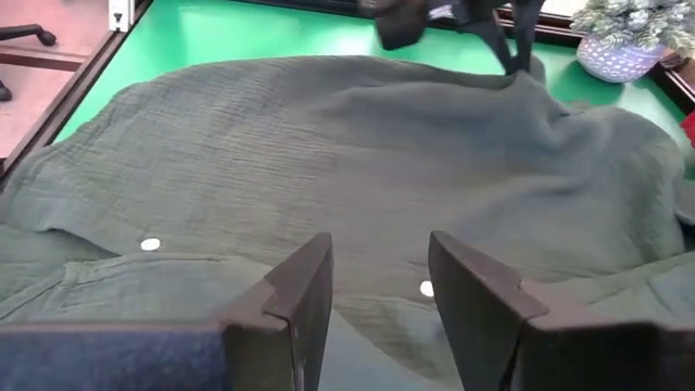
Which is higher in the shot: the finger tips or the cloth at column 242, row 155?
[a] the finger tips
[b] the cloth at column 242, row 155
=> b
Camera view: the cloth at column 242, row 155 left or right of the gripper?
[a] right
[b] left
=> b
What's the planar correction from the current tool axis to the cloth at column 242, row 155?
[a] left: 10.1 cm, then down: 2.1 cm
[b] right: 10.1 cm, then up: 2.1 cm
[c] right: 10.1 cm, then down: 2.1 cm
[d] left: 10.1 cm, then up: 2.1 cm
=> a
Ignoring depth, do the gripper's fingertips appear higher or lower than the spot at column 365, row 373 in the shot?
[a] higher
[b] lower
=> a
